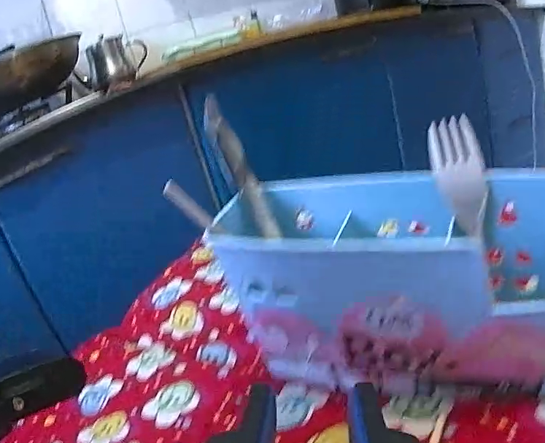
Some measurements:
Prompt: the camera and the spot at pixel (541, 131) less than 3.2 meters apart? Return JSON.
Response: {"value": true}

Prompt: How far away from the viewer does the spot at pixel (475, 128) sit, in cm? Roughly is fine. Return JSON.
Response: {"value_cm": 118}

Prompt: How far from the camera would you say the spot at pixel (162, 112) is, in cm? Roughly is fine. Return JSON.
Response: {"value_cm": 76}

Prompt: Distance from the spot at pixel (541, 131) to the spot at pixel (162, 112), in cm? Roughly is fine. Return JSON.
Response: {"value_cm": 130}

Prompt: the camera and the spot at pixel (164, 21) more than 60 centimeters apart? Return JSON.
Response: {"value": true}

